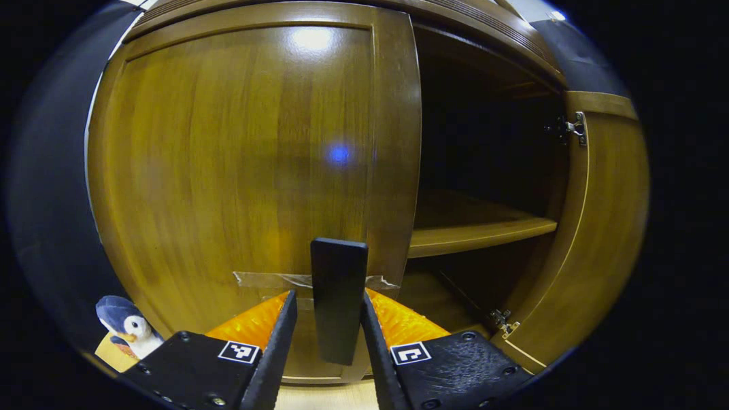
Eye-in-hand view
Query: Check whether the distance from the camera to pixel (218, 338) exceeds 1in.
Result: Yes
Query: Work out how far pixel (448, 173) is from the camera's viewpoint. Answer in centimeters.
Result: 43.1cm
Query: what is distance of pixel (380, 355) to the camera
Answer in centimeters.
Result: 6.5cm
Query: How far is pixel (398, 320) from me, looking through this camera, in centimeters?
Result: 9.3cm
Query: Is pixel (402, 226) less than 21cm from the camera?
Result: Yes
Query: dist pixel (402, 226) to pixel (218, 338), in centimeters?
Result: 13.1cm
